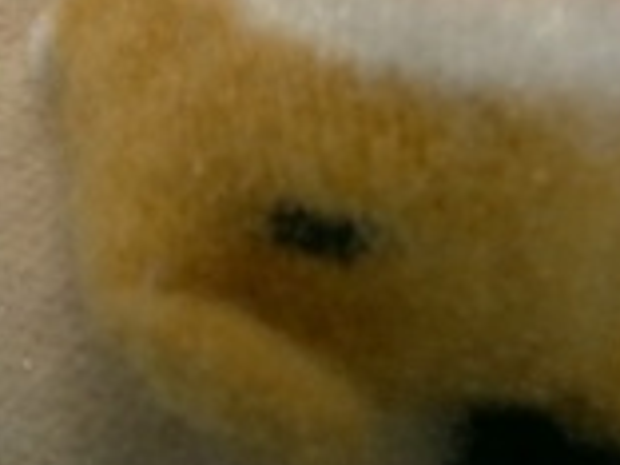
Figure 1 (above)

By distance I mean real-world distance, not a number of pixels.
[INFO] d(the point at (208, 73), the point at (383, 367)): 3 centimeters
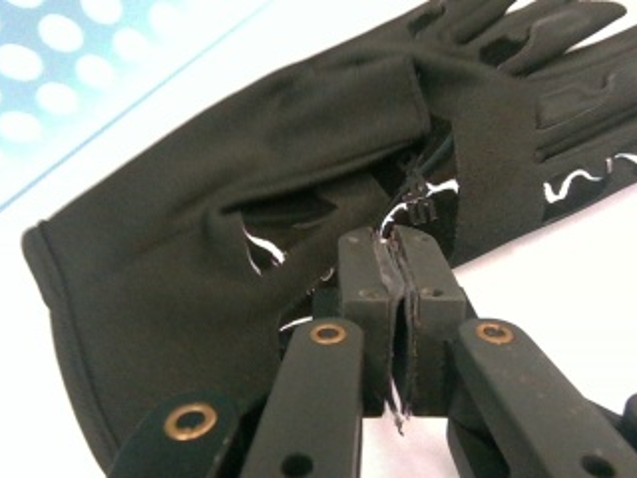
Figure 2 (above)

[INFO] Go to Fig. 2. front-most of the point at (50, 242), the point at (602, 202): The point at (602, 202)
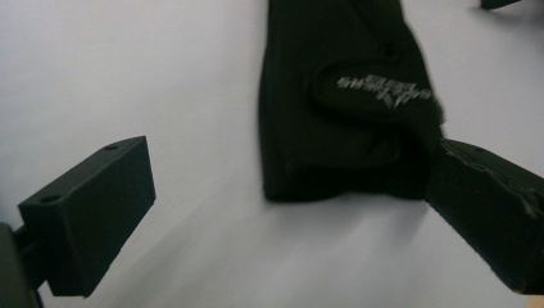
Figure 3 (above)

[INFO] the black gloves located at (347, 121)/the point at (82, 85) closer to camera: The black gloves located at (347, 121)
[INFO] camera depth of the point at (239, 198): 14 centimeters
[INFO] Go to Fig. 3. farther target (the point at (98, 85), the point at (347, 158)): The point at (98, 85)
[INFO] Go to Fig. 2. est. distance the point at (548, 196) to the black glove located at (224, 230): 8 centimeters
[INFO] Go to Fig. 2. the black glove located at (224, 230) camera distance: 12 centimeters
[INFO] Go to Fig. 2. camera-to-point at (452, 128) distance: 11 centimeters
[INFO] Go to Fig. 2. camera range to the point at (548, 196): 10 centimeters
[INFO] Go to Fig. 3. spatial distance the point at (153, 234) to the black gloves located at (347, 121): 10 centimeters
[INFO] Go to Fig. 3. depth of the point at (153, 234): 13 centimeters
